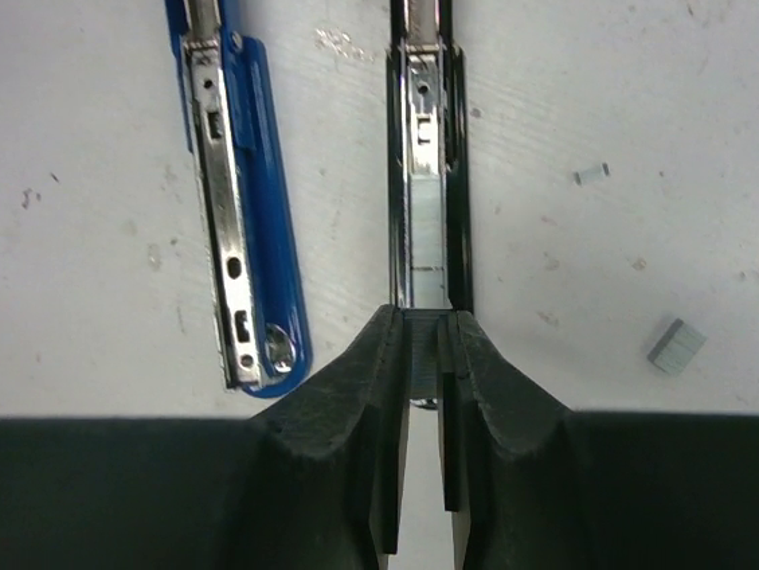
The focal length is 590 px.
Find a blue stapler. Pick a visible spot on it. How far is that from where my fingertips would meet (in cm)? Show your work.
Where the fingertips would meet: at (423, 318), depth ≈ 14.9 cm
Blue stapler: at (223, 71), depth ≈ 22.1 cm
Forward = object depth − fingertip depth = 22.1 − 14.9 = 7.2 cm
Right of the fingertips ≈ -7.7 cm
Down from the fingertips ≈ -8.4 cm
Straight-line distance = √(forward² + right² + down²) = √(7.2² + (-7.7)² + (-8.4)²) = 13.5 cm
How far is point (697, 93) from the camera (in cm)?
24.0
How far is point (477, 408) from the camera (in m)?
0.083
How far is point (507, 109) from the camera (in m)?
0.243
